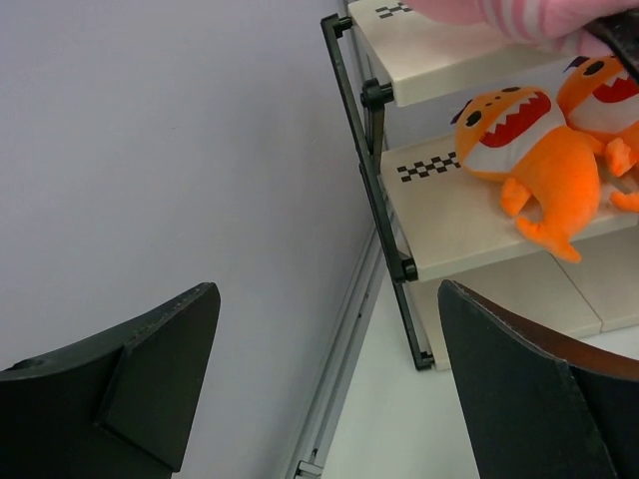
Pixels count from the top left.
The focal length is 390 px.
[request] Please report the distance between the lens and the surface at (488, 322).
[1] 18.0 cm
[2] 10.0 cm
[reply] [2] 10.0 cm
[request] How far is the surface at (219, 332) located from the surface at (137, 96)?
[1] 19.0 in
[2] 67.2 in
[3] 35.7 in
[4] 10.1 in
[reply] [4] 10.1 in
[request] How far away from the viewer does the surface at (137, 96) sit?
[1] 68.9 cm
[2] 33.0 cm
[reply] [2] 33.0 cm
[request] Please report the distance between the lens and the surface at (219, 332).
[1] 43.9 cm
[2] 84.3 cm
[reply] [1] 43.9 cm
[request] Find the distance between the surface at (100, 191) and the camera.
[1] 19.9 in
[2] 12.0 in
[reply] [2] 12.0 in
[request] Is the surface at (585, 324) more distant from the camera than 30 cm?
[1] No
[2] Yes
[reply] [2] Yes
